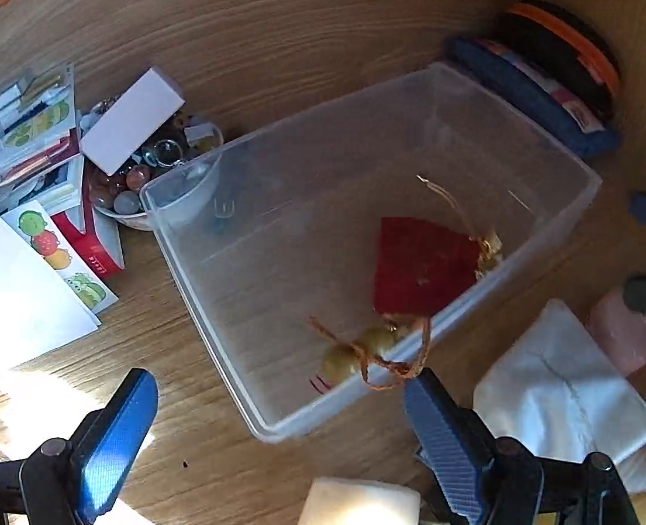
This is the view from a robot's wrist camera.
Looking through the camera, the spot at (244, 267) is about 9 inches away.
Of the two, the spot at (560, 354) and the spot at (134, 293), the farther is the spot at (134, 293).
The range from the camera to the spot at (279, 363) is 7 inches.
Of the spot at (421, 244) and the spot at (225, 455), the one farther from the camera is the spot at (421, 244).
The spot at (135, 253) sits 9 inches from the camera.
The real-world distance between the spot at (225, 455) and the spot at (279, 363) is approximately 2 inches.
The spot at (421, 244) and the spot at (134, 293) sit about 7 inches from each other.
